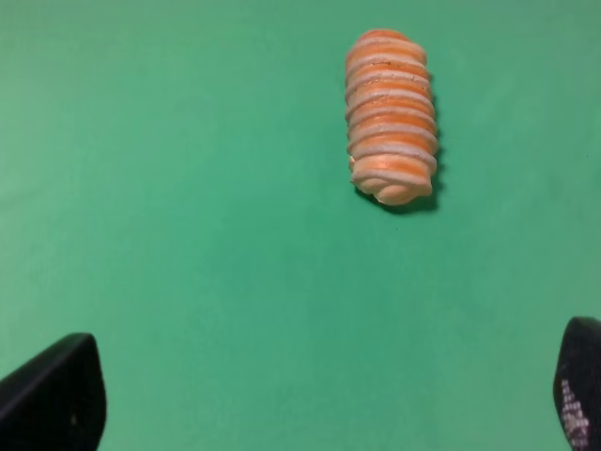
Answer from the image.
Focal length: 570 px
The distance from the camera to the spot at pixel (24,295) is 37.8 cm.
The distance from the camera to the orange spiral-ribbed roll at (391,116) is 39.4 cm.
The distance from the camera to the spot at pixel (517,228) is 39.5 cm.
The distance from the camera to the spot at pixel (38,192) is 41.9 cm.
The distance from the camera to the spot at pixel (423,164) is 38.4 cm.
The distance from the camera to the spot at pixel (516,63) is 47.1 cm.
